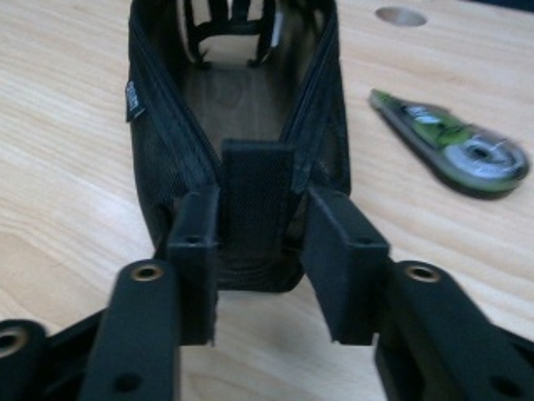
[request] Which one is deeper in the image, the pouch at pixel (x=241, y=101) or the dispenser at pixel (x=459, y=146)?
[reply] the pouch
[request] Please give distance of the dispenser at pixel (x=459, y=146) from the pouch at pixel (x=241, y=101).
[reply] 13.3 cm
